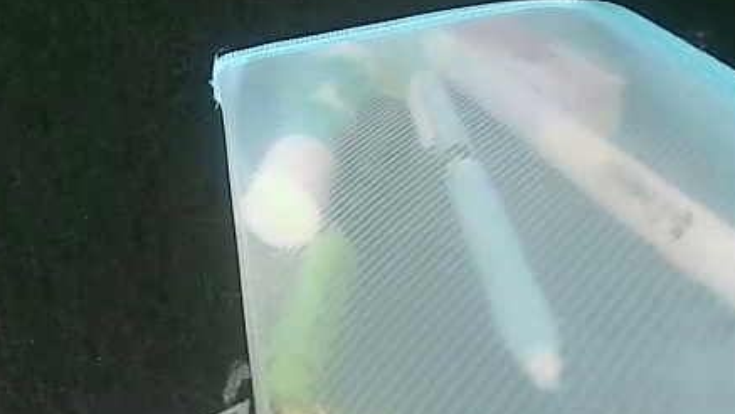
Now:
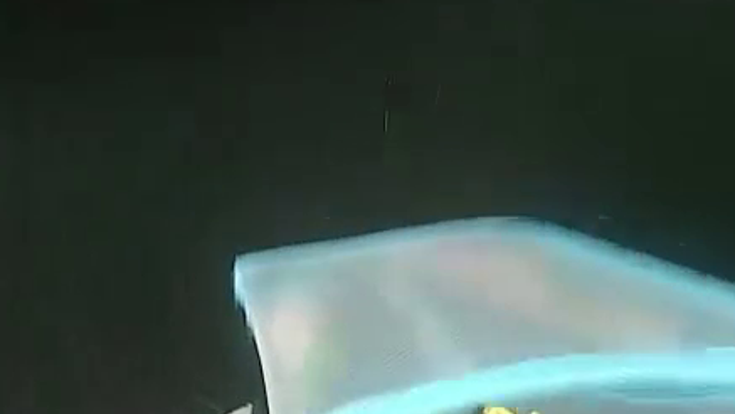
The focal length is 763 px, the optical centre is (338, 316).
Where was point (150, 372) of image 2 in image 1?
[86, 167]
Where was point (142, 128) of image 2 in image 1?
out of view
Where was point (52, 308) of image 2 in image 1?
out of view
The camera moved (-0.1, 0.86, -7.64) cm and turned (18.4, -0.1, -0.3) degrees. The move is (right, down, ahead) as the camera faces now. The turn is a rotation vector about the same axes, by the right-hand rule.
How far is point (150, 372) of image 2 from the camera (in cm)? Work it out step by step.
Same point in image 1: (86, 167)
Lens distortion: small
With the camera's turn undone = (86, 167) rotated by (-18.4, 0.1, 0.3) degrees = (90, 413)
Disparity in x = 90 − 150 = -60 px
Pixels from centre = 90 − 338 = -248 px
Depth = (focal length × move right − pixels from centre × move ahead) / disparity = (763 × (-0.1) − (-248) × (-7.64)) / (-60) = (-76.3 − 1894.72) / (-60) = -1971.02 / (-60) = 32.9 cm
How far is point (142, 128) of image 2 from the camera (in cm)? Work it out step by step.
Same point in image 1: out of view, so can't triangulate
Estimated depth ≈ 34.8 cm
